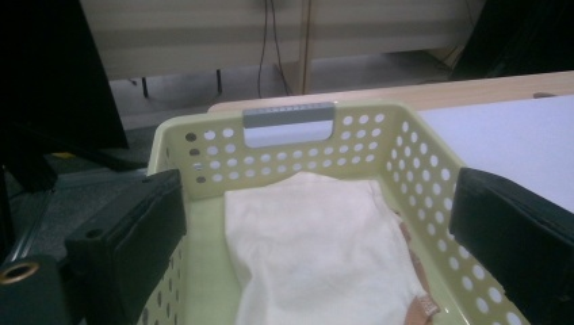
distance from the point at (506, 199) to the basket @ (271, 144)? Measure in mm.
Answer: approximately 203 mm
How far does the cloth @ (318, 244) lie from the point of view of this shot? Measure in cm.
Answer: approximately 23.0 cm
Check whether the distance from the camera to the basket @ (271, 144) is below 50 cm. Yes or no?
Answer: yes
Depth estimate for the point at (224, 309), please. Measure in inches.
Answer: approximately 8.0 in
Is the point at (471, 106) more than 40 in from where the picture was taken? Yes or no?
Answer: no
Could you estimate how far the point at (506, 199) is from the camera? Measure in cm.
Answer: approximately 7.3 cm
